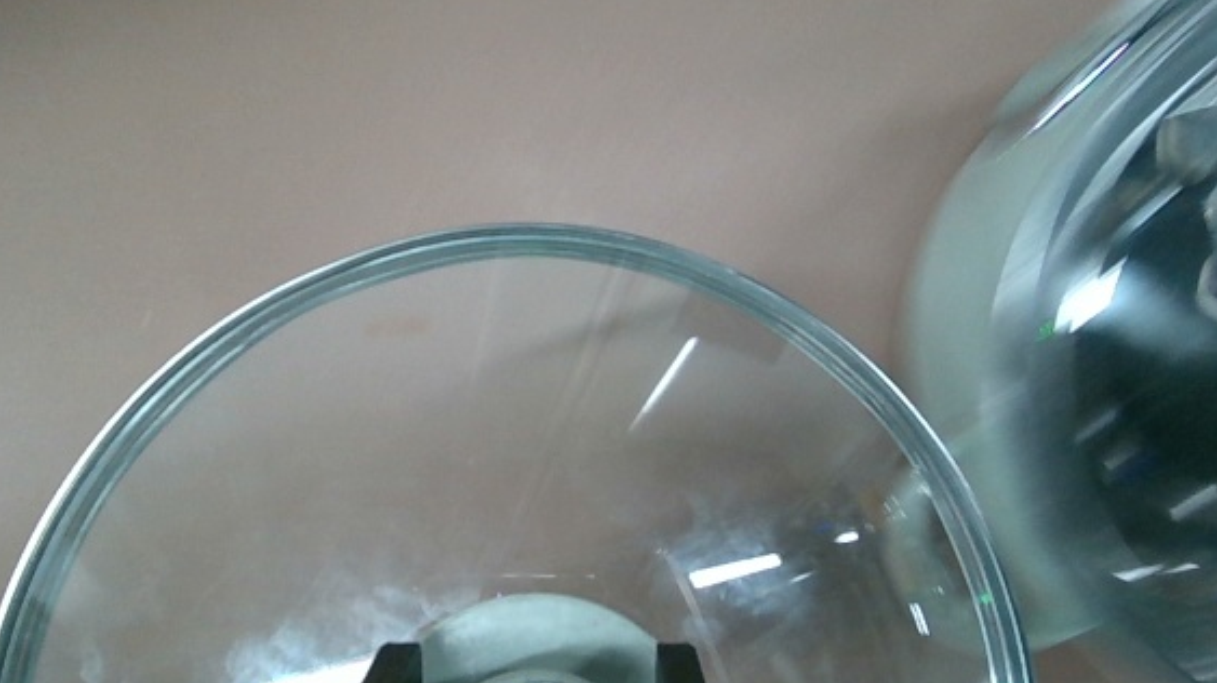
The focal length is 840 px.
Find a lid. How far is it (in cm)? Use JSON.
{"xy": [238, 545], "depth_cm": 23.5}
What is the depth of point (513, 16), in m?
0.370
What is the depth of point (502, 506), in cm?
24.2
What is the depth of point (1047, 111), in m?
0.274
